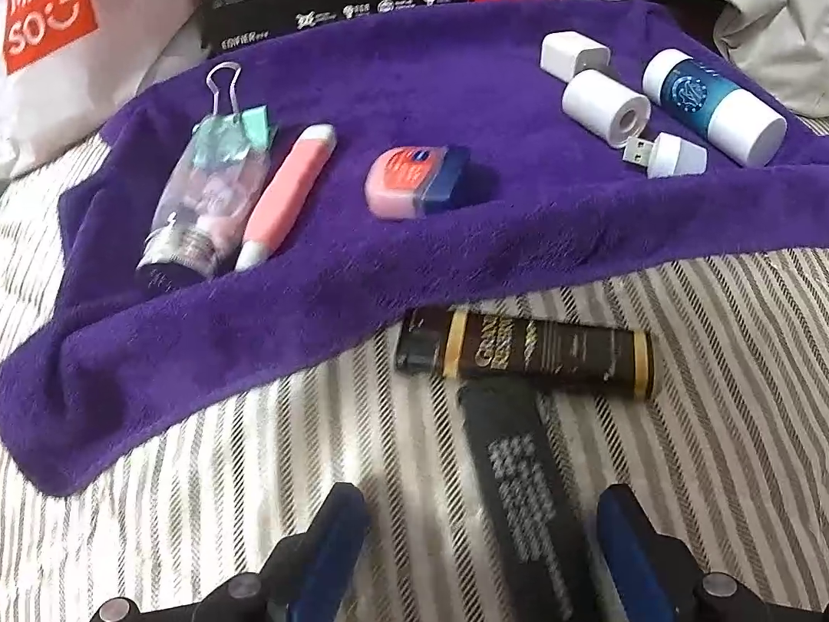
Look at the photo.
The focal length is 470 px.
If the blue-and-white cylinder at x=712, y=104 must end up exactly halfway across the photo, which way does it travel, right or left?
Left

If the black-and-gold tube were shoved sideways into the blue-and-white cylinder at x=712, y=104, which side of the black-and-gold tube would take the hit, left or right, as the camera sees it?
Right

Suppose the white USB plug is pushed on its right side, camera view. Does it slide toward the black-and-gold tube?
Yes

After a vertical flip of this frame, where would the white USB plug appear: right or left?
Right

